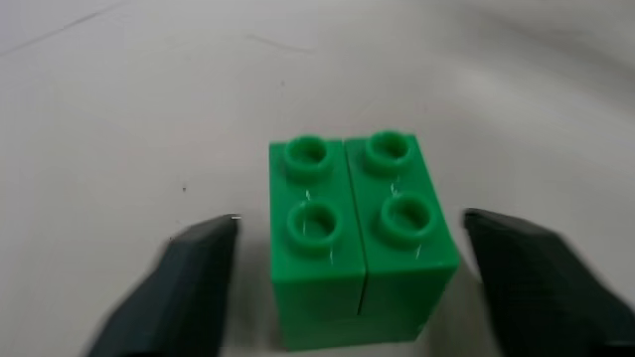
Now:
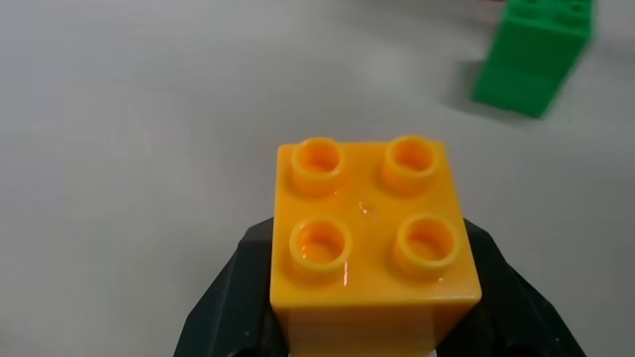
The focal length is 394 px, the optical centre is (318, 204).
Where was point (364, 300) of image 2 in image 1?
moved
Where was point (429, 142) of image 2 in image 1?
moved
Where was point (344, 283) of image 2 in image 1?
moved
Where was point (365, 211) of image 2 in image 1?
moved
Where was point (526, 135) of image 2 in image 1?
out of view
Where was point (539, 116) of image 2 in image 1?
out of view
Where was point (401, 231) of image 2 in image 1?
moved
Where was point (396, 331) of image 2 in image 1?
on the gripper
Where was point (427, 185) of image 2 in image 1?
moved
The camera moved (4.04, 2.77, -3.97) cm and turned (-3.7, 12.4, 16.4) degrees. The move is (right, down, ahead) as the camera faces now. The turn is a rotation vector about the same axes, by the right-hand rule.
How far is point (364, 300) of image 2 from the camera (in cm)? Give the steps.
Match in image 1: it moved, so can't triangulate
Depth by eye: about 6.2 cm
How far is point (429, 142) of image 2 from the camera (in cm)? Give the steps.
Match in image 1: it moved, so can't triangulate
Depth by eye: about 7.4 cm
